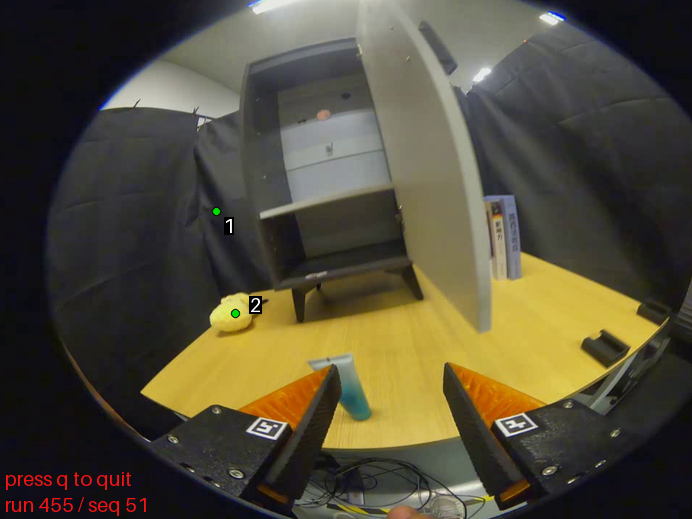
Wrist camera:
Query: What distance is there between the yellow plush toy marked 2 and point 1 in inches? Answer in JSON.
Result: {"answer_in": 26.2}
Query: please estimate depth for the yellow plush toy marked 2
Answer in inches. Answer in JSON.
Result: {"answer_in": 24.5}
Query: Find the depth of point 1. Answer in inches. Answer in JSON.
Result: {"answer_in": 39.6}
